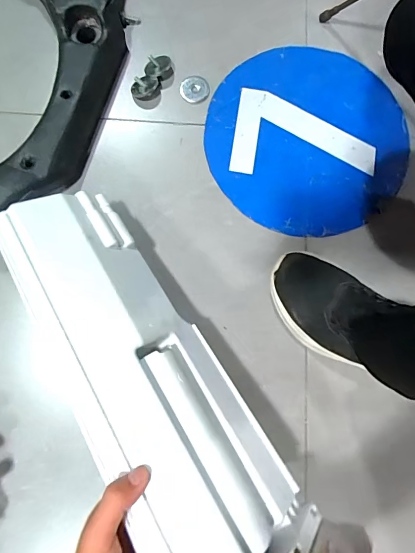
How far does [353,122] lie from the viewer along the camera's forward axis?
21.49 inches

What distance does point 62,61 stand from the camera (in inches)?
18.28

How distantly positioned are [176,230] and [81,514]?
367 mm

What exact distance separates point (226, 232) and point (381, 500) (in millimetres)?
379

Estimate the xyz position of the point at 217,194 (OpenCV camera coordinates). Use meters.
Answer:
(0.014, -0.116, 0.520)

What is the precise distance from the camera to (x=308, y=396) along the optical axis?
0.513 m

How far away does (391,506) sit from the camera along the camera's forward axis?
1.674 feet

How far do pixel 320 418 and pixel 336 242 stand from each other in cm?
22.7

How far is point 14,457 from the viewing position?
0.472 metres

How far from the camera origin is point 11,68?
20.43 inches

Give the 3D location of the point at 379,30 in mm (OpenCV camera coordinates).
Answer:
(258, -370, 549)

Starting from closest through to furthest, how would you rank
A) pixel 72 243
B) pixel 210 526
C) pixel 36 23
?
pixel 210 526 < pixel 72 243 < pixel 36 23

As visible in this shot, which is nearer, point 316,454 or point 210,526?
point 210,526

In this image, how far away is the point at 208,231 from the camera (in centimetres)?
51.7

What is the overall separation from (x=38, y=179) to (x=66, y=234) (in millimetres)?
120

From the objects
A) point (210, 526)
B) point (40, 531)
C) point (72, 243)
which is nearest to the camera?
point (210, 526)

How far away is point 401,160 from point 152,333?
432mm

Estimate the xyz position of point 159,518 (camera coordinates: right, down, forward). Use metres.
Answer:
(-0.040, 0.191, 0.322)

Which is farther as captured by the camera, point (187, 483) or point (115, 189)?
point (115, 189)

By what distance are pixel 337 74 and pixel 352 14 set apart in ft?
0.296

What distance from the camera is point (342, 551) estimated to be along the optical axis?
379 mm

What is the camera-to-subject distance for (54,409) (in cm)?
47.6

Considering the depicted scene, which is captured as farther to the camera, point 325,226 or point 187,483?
point 325,226
